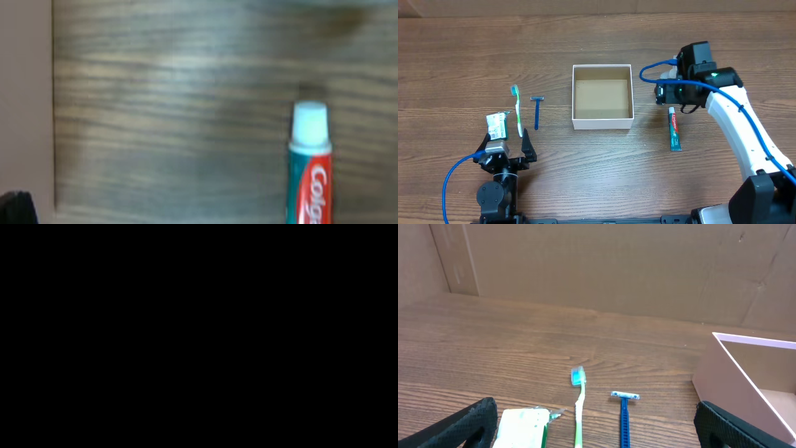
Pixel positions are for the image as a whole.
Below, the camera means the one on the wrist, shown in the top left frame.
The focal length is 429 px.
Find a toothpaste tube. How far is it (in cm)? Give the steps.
Pixel: (311, 208)
Endpoints: (286, 200), (332, 200)
Apparent span = 332 - 286 = 46 px
Real span ≈ 2.3 cm
Depth = focal length × real span / apparent span = 429 × 2.3 / 46 = 21.4 cm
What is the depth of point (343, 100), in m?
0.22
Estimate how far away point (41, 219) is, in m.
0.23
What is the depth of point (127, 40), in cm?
23.4
